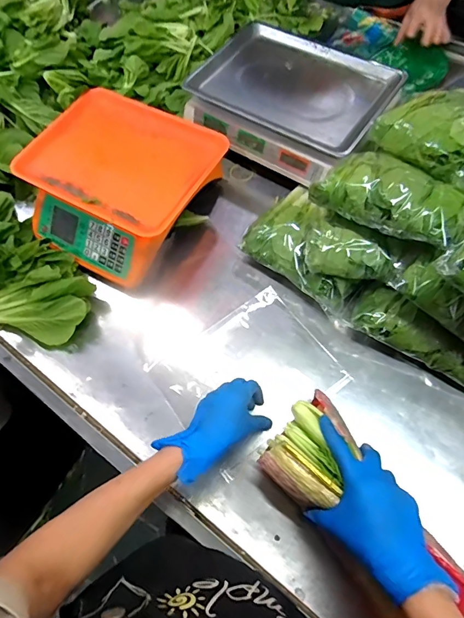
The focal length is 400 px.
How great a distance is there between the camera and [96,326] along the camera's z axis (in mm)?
664

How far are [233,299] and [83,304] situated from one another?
241mm

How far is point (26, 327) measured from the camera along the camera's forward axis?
649 millimetres

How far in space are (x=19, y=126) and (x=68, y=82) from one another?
0.445 ft

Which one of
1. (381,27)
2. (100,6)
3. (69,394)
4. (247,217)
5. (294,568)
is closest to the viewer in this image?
(294,568)

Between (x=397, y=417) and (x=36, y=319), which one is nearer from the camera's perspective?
(x=397, y=417)

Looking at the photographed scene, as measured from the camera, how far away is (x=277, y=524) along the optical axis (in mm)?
513

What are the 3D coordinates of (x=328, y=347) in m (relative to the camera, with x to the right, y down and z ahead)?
(0.151, 0.060, 0.625)

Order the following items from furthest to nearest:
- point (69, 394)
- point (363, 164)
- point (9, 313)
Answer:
point (9, 313), point (69, 394), point (363, 164)

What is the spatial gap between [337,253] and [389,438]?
27.2 centimetres

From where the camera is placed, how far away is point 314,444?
46.9cm

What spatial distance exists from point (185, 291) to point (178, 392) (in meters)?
0.179

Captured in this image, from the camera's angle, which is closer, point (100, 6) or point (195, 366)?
point (195, 366)

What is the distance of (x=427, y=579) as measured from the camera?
1.114 feet

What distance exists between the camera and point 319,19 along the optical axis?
99.7cm

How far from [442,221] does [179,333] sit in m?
0.398

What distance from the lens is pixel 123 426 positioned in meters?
0.578

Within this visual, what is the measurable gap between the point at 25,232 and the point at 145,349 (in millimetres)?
362

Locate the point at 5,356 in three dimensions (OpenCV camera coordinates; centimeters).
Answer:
(-34.4, 7.3, 60.5)

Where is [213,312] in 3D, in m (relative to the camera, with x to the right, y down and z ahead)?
(-0.030, 0.006, 0.657)

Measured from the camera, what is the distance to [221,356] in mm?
623

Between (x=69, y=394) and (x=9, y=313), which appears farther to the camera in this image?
(x=9, y=313)

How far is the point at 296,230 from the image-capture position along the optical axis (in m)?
0.633
